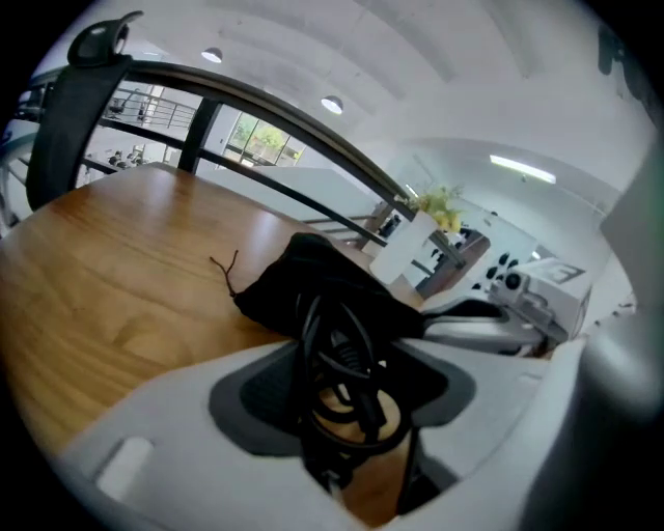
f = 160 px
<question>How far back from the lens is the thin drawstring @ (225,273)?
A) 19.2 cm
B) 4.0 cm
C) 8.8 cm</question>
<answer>A</answer>
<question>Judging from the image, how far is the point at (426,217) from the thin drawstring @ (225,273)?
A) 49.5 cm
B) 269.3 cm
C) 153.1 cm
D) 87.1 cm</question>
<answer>A</answer>
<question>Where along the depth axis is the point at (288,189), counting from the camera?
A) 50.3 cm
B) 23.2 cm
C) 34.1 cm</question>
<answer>A</answer>
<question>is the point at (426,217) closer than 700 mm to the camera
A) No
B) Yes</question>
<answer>B</answer>
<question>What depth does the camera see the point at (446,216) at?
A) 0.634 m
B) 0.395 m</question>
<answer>B</answer>
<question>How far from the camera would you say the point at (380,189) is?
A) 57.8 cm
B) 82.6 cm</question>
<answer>A</answer>
